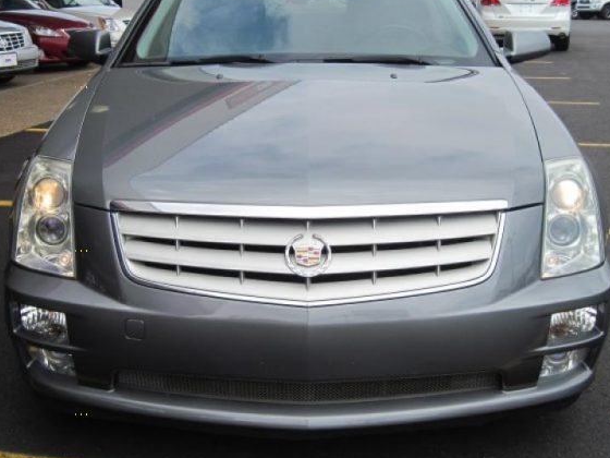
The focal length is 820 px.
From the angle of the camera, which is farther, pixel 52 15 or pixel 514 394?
pixel 52 15

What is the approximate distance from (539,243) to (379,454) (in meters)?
0.85

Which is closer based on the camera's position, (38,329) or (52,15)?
(38,329)

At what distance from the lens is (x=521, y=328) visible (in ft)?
7.58

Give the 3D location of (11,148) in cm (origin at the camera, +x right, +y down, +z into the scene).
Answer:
(-268, -73, 741)

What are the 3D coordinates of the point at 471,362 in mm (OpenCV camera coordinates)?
(459, 368, 2292)

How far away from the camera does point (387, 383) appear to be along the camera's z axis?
7.62ft

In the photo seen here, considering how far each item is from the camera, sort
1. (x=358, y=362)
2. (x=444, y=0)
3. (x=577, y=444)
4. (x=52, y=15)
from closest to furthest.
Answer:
(x=358, y=362), (x=577, y=444), (x=444, y=0), (x=52, y=15)

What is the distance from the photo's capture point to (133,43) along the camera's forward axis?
12.2 ft

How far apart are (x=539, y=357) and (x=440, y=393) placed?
0.30 m

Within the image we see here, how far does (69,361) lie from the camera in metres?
2.42

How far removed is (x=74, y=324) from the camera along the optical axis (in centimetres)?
235

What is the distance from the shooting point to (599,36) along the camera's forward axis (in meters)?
23.7

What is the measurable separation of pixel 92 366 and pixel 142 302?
0.26 m

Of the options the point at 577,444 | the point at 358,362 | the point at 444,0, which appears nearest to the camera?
the point at 358,362

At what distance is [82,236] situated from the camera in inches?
94.6

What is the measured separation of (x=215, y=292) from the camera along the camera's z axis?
7.48ft

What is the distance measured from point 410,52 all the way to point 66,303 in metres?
1.93

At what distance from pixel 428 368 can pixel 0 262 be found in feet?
9.41

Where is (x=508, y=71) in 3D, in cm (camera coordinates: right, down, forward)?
(83, -64, 334)

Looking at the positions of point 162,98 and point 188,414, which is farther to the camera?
point 162,98

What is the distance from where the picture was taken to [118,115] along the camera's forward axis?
285 cm

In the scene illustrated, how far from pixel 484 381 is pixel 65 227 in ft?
4.31
